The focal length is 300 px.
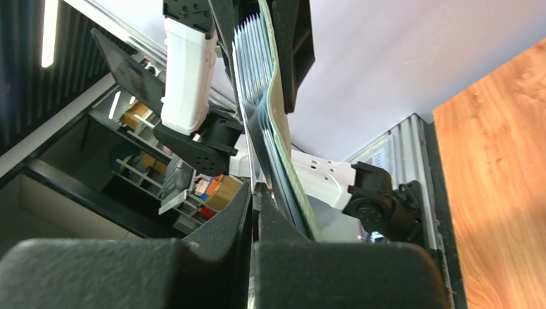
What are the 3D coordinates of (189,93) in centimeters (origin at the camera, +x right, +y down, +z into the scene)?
(-11.1, -8.2, 40.1)

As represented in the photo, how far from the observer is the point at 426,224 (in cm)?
50.5

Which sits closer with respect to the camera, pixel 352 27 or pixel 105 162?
pixel 352 27

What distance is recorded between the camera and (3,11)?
2546 millimetres

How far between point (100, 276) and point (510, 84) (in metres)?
0.672

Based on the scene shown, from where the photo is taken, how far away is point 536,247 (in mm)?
359

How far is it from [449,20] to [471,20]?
1.47 inches

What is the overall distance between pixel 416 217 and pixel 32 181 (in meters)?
4.467

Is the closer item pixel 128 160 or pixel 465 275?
pixel 465 275

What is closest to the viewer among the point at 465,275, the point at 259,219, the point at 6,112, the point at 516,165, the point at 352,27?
the point at 259,219

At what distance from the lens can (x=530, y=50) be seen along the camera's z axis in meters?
0.533

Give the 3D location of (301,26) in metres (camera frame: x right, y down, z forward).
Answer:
(0.021, -0.093, 0.218)

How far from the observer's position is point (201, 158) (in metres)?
0.467

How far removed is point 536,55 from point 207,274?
0.684 metres

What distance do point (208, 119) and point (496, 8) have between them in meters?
0.546

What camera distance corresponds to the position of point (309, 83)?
739 millimetres

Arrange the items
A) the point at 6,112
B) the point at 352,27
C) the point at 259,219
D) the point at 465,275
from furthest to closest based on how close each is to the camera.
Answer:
the point at 6,112
the point at 352,27
the point at 465,275
the point at 259,219

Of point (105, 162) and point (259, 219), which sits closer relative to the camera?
point (259, 219)

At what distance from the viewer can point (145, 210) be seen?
429.8 cm

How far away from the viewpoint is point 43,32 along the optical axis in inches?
118.83

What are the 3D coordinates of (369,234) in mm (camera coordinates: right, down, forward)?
(179, 149, 566)

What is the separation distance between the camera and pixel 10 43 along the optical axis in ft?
9.065

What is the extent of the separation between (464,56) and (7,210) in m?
4.987
